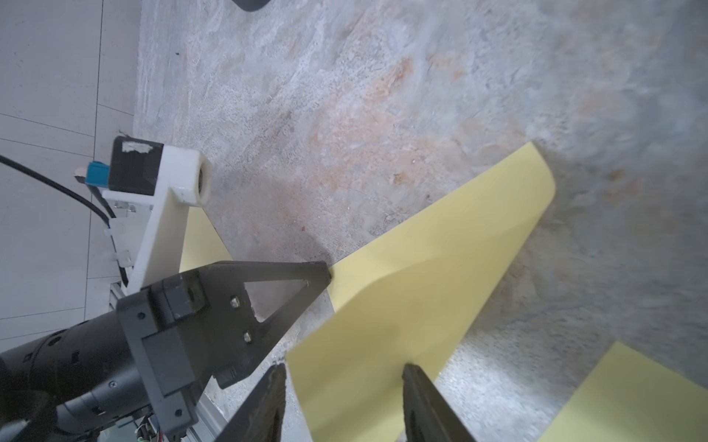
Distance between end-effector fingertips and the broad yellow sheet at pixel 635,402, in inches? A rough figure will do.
5 inches
